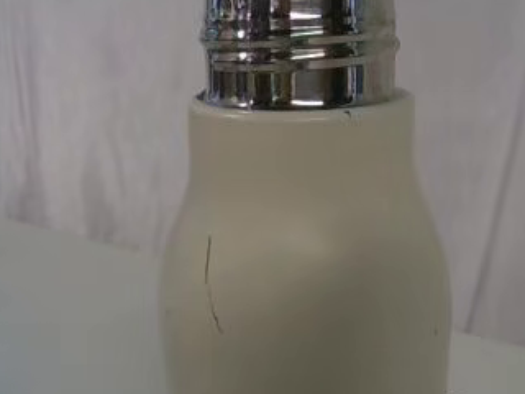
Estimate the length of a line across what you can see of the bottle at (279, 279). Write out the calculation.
Physical size: about 5.9 cm
Opposite edges: (160, 284), (446, 274)
Size in the image = sqrt((446 - 160)^2 + (284 - 274)^2) = 286 px
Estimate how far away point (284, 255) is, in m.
0.12
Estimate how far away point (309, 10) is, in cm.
11.4
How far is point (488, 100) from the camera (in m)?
0.45
